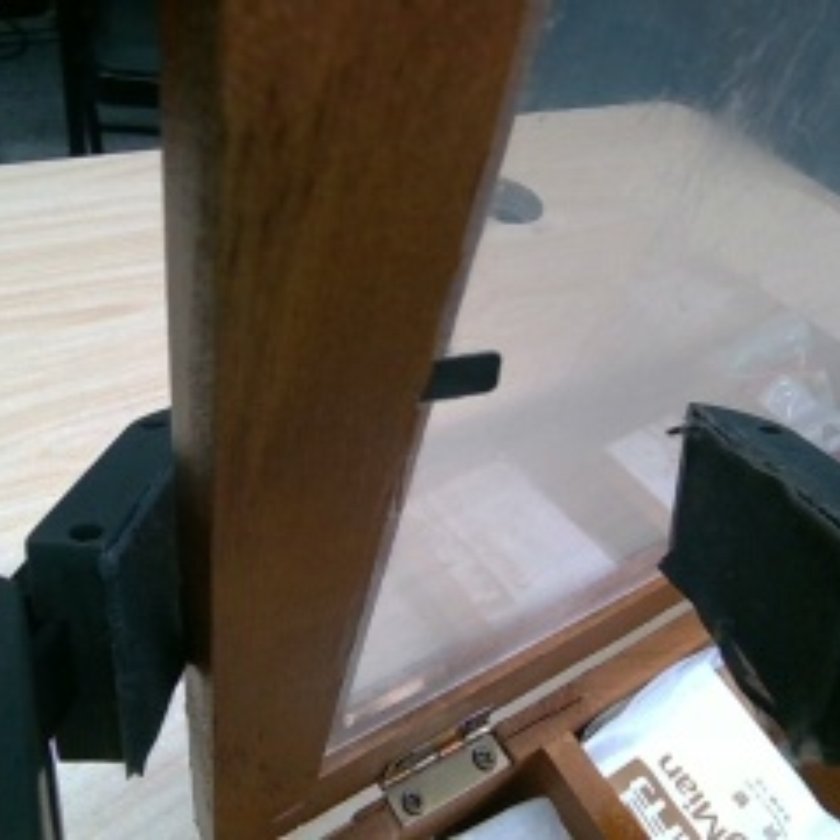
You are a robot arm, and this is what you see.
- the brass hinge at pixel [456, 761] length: 2.3 centimetres
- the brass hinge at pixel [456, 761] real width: 1.1 centimetres
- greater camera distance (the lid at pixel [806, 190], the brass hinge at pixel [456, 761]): the brass hinge
